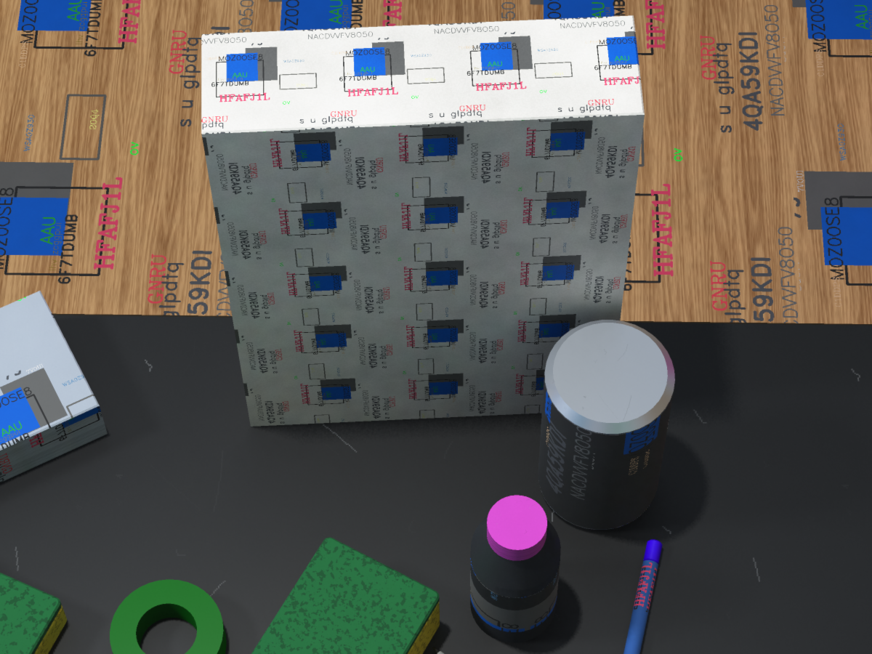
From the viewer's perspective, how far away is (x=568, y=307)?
3.980 ft

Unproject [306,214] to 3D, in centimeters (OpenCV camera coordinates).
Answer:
(-6.2, -5.4, 112.4)

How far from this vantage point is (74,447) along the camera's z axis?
1.304m

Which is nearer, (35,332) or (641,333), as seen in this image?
(641,333)

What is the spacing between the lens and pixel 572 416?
46.42 inches

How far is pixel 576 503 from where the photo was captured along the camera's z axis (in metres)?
1.253

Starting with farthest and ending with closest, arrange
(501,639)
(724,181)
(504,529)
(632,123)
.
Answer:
(724,181), (501,639), (504,529), (632,123)

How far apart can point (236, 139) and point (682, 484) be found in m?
0.363

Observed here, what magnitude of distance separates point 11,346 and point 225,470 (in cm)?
13.7

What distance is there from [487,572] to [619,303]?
15.5 centimetres

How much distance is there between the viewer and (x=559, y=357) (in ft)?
3.915

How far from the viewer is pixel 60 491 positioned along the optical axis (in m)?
1.294

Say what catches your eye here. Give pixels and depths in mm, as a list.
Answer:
- box (418, 208): 1125 mm
- bottle (514, 570): 1179 mm

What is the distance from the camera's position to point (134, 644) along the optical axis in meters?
1.228

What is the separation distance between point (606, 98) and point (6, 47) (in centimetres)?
150.3

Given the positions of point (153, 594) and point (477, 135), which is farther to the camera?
point (153, 594)

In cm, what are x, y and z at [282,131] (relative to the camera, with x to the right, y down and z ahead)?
(-7.0, -8.8, 106.4)

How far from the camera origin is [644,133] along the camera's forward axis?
2403 mm
